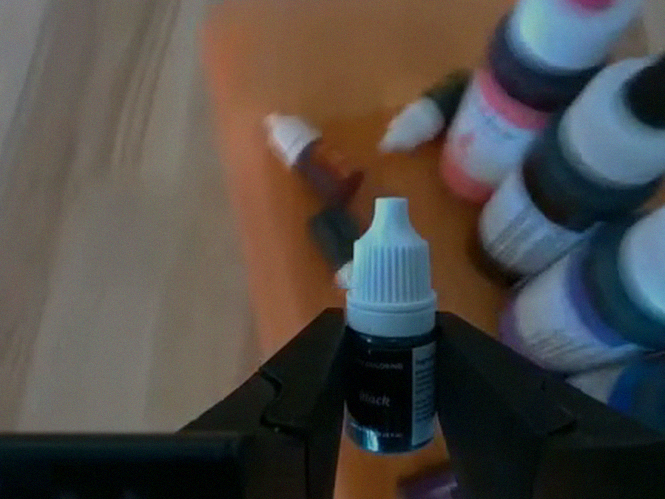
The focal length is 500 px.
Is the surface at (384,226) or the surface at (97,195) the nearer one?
The surface at (384,226)
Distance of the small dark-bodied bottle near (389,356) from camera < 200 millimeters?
Yes
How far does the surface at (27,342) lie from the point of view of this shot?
Around 189 millimeters
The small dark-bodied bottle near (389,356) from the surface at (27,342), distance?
Around 159 millimeters
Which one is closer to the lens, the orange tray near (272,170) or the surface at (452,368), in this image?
The surface at (452,368)
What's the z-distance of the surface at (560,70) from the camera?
Around 130 millimeters
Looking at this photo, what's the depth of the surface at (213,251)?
Around 201 millimeters
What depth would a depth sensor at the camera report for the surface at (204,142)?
Around 218 millimeters
